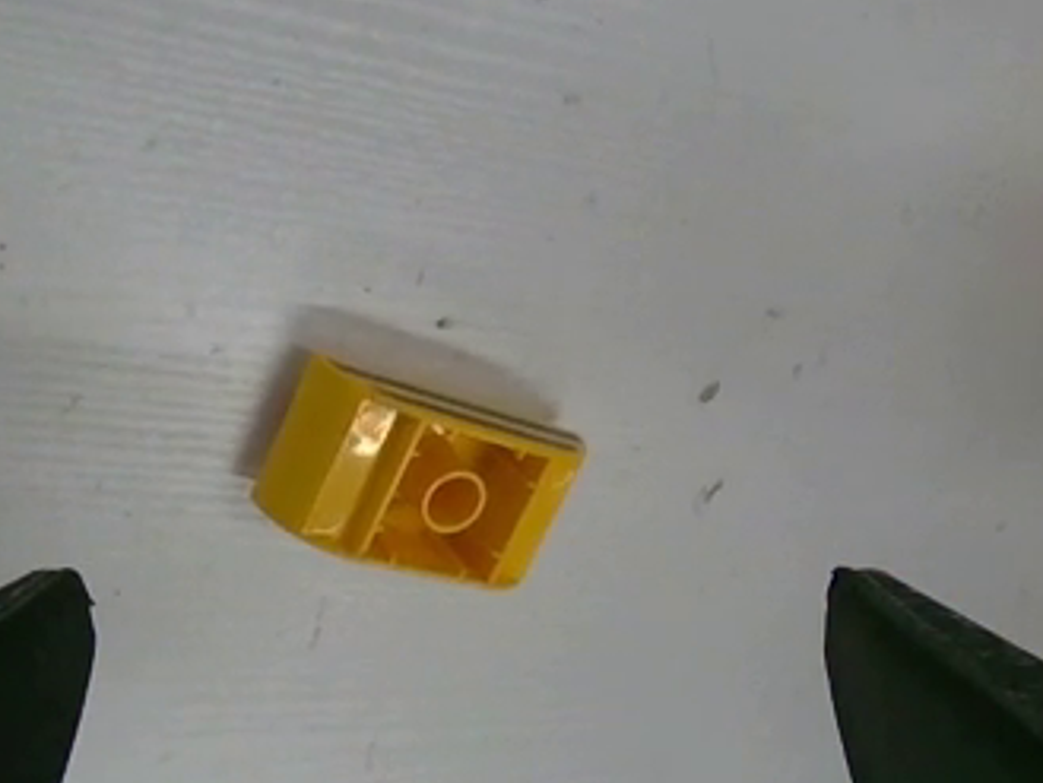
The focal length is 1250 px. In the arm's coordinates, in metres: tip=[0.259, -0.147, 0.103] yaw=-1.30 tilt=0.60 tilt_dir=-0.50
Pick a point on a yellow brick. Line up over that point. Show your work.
Yellow brick: at (420, 502)
Spot straight below the gripper: (241, 338)
Gap right in the picture ≈ 0.025 m
Gap up in the picture ≈ -0.031 m
Picture right, in the arm's axes = (cos(yaw), sin(yaw)) = (cos(-1.30), sin(-1.30)) = (0.267, -0.964)
Picture up, in the arm's axes = (-sin(yaw), cos(yaw)) = (0.964, 0.267)
Move = gap right × picture right + gap up × picture up = 0.025 × (0.267, -0.964) + (-0.031) × (0.964, 0.267) = (-0.023, -0.032) m
Goal = tip + move = (0.259, -0.147) + (-0.023, -0.032) = (0.236, -0.179) m
Distance to move = √((-0.023)² + (-0.032)²) = 0.039 m
Lined up to begin with (within 0.02 m)? 0.039 ≥ 0.02, so no
